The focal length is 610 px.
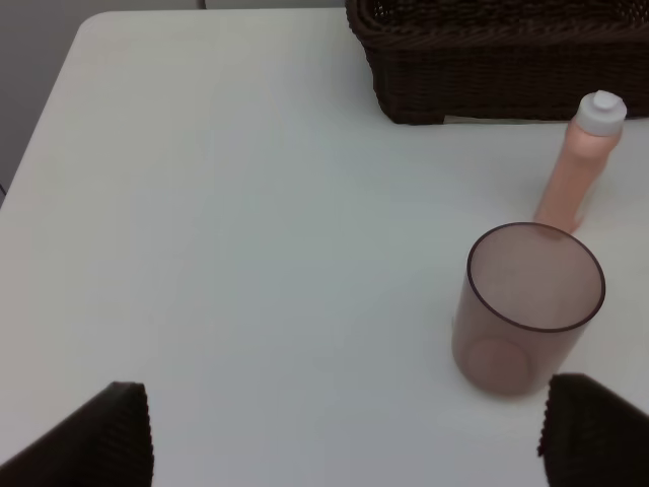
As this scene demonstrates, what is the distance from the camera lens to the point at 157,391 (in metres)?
0.393

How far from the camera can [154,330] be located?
0.422 meters

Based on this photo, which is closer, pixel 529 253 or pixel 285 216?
pixel 529 253

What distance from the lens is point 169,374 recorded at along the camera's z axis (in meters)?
0.400

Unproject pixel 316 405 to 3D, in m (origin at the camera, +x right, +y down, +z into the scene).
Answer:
(-0.003, 0.103, 0.382)

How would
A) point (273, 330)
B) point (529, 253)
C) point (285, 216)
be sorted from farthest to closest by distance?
point (285, 216), point (273, 330), point (529, 253)

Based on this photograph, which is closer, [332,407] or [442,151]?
[332,407]

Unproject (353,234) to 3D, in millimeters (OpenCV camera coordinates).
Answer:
(24, -3, 471)

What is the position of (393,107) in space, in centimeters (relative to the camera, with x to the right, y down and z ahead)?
(6.2, -11.3, 53.3)

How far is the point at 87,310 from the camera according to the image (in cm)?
43.4

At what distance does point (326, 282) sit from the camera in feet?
1.451

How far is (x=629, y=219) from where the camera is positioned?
471 millimetres

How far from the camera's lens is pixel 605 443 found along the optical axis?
9.8 cm

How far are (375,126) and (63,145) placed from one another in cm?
27.6

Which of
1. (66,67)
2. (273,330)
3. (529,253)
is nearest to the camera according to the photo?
(529,253)

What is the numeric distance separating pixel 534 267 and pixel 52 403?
1.011ft

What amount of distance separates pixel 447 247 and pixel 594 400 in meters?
0.361

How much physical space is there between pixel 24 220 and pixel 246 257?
0.183m

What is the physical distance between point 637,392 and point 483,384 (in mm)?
96

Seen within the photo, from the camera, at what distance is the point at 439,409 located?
1.241ft

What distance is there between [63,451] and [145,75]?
1.879 ft

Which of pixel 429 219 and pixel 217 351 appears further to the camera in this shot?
pixel 429 219

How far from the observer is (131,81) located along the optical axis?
60.6 centimetres
